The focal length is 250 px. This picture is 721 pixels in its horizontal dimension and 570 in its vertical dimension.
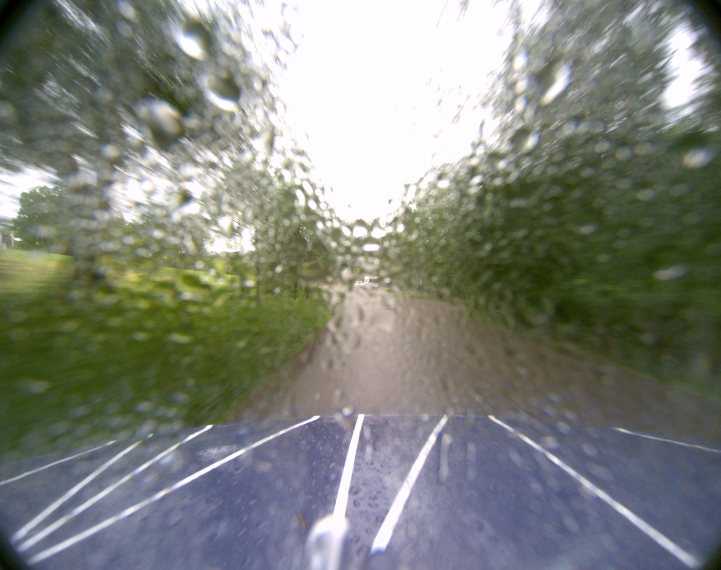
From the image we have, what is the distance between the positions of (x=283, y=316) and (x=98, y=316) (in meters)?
4.66

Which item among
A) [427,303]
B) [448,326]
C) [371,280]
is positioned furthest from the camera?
[371,280]

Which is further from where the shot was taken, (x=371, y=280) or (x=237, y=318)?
(x=371, y=280)

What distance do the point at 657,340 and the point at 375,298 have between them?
18612 millimetres

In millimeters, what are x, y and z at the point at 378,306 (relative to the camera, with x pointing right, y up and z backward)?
(1121, -1256, -16971)

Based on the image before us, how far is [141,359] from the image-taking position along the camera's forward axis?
4.01 meters

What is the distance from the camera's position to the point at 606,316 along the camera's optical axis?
3.81 meters

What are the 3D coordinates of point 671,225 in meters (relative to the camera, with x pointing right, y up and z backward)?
(4.39, 0.89, -3.59)

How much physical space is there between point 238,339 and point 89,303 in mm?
3929

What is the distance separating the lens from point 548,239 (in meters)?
5.08

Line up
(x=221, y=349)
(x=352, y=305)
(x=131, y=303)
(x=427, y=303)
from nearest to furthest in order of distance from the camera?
(x=221, y=349) → (x=131, y=303) → (x=352, y=305) → (x=427, y=303)

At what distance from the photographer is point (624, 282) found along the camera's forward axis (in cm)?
389

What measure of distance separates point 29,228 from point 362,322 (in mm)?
9131

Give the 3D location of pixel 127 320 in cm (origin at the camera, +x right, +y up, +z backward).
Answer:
(-562, -78, -606)

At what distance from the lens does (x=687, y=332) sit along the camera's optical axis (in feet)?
11.4

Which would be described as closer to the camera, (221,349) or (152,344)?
(152,344)

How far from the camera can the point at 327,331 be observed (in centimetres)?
996

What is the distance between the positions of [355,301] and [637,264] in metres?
18.0

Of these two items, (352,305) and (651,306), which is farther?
(352,305)

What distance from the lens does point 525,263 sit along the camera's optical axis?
19.1 ft

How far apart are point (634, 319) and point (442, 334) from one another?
4.78 metres

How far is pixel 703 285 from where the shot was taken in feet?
10.8

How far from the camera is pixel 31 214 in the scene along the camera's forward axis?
14.6ft
